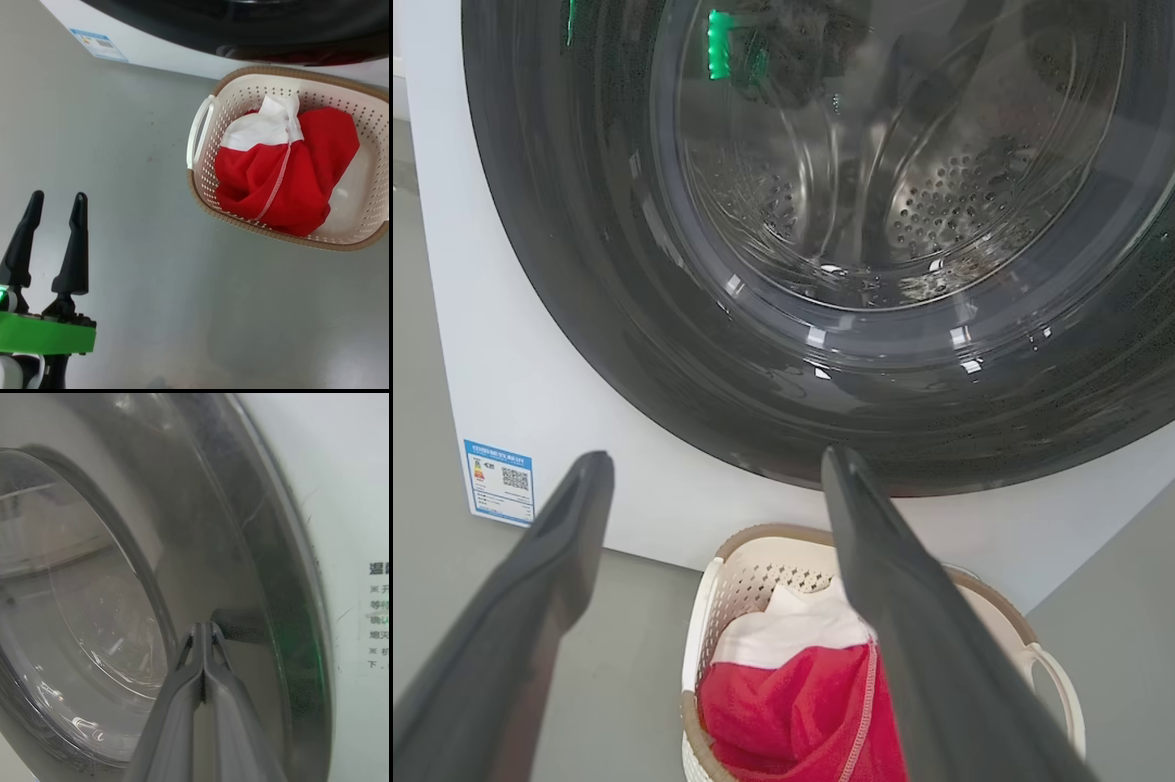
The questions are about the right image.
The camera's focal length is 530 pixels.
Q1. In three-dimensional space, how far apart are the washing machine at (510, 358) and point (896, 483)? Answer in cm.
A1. 31.1 cm.

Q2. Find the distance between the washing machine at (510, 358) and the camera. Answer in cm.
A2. 39.8 cm.

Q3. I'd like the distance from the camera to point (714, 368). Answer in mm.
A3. 368 mm.

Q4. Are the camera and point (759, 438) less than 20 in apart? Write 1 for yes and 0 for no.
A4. 1

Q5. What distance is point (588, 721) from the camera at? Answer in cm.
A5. 43.0 cm.

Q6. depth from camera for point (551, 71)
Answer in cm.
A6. 26.0 cm.

